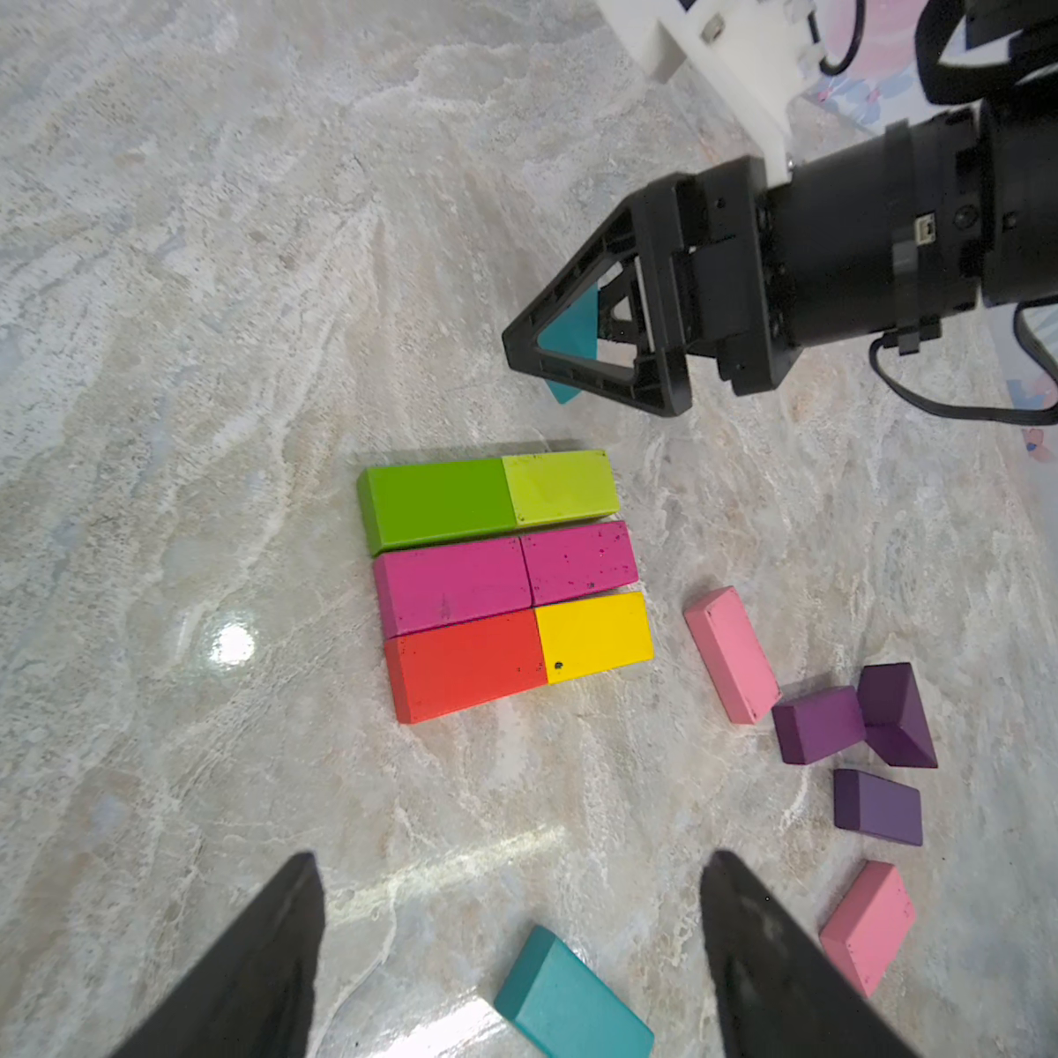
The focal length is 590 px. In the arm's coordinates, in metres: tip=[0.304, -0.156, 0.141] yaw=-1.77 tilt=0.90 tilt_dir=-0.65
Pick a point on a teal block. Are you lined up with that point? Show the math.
Teal block: at (555, 1001)
Where the gripper would land if lowered vertically: (331, 805)
Gap right in the image ≈ 0.082 m
Gap up in the image ≈ -0.063 m
Image right, in the arm's axes = (cos(yaw), sin(yaw)) = (cos(-1.77), sin(-1.77)) = (-0.198, -0.980)
Image up, in the arm's axes = (-sin(yaw), cos(yaw)) = (0.980, -0.198)
Move = gap right · image right + gap up · image up = 0.082 · (-0.198, -0.980) + (-0.063) · (0.980, -0.198) = (-0.078, -0.068) m
Target = tip + move = (0.304, -0.156) + (-0.078, -0.068) = (0.226, -0.224) m
Distance to move = √((-0.078)² + (-0.068)²) = 0.103 m
Lined up (within 0.02 m)? 0.103 ≥ 0.02, so no
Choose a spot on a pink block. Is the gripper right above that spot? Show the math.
Pink block: at (873, 920)
Where the gripper would land if lowered vertically: (331, 805)
Gap right in the image ≈ 0.279 m
Gap up in the image ≈ -0.062 m
Image right, in the arm's axes = (cos(yaw), sin(yaw)) = (cos(-1.77), sin(-1.77)) = (-0.198, -0.980)
Image up, in the arm's axes = (-sin(yaw), cos(yaw)) = (0.980, -0.198)
Move = gap right · image right + gap up · image up = 0.279 · (-0.198, -0.980) + (-0.062) · (0.980, -0.198) = (-0.116, -0.261) m
Target = tip + move = (0.304, -0.156) + (-0.116, -0.261) = (0.188, -0.417) m
Distance to move = √((-0.116)² + (-0.261)²) = 0.286 m
Lined up (within 0.02 m)? 0.286 ≥ 0.02, so no
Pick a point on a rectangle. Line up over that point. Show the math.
Rectangle: at (461, 582)
Where the gripper would land if lowered vertically: (331, 805)
Gap right in the image ≈ 0.039 m
Gap up in the image ≈ 0.075 m
Image right, in the arm's axes = (cos(yaw), sin(yaw)) = (cos(-1.77), sin(-1.77)) = (-0.198, -0.980)
Image up, in the arm's axes = (-sin(yaw), cos(yaw)) = (0.980, -0.198)
Move = gap right · image right + gap up · image up = 0.039 · (-0.198, -0.980) + 0.075 · (0.980, -0.198) = (0.066, -0.053) m
Target = tip + move = (0.304, -0.156) + (0.066, -0.053) = (0.370, -0.209) m
Distance to move = √(0.066² + (-0.053)²) = 0.085 m
Lined up before the move (within 0.02 m)? 0.085 ≥ 0.02, so no
